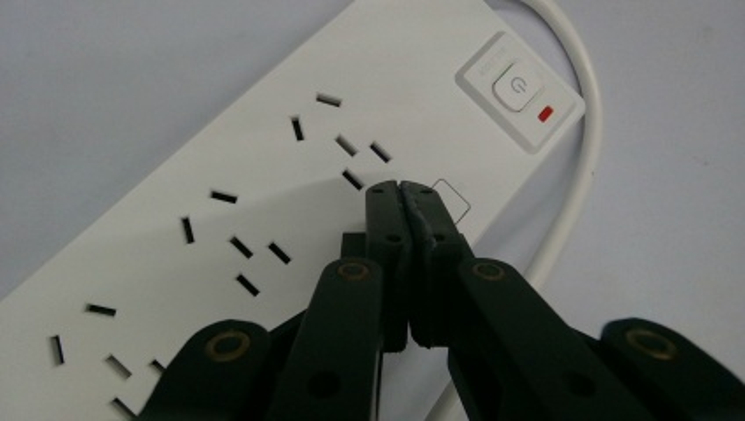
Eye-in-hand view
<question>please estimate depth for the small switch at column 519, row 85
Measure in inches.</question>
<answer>Maybe 5.2 in.</answer>
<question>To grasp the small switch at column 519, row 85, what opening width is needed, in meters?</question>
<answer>Something like 0.013 m.</answer>
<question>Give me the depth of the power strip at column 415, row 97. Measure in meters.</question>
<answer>About 0.128 m from the camera.</answer>
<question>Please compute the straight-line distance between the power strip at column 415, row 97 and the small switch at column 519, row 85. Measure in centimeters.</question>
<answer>It's about 3.7 cm.</answer>
